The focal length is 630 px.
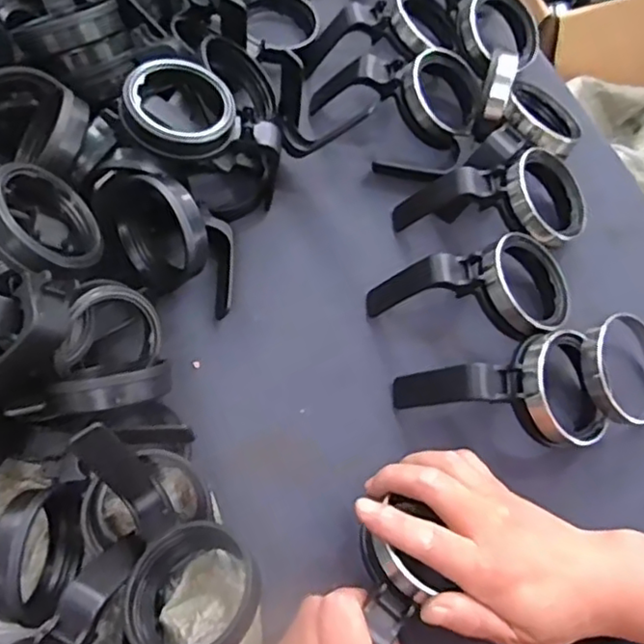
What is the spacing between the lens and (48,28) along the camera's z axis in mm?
424

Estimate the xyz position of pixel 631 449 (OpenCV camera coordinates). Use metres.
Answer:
(0.206, 0.085, 0.420)

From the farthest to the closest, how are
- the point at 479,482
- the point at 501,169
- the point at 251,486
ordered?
the point at 501,169, the point at 251,486, the point at 479,482

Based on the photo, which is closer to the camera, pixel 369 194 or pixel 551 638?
pixel 551 638

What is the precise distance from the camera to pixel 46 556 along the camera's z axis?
37.7 cm

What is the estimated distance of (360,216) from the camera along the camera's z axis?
0.492 m

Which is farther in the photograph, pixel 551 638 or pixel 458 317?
pixel 458 317

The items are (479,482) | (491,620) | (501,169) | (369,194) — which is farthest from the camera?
(369,194)

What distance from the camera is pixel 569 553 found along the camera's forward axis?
0.338 m

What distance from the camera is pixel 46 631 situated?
12.64 inches

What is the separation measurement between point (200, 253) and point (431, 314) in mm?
173

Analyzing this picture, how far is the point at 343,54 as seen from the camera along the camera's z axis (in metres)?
0.529

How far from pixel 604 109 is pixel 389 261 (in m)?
0.495

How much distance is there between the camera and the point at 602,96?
2.510 ft

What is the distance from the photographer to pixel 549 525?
349mm

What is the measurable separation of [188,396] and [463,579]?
21.0 cm

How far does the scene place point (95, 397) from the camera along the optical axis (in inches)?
14.00

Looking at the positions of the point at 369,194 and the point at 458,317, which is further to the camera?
the point at 369,194

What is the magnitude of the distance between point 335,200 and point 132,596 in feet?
1.015

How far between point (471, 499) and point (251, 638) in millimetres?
145

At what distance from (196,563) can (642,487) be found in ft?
0.949

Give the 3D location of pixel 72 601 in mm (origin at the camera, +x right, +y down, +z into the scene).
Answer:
(-129, 144, 327)

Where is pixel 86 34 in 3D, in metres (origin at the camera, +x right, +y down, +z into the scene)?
(-0.160, -0.195, 0.428)
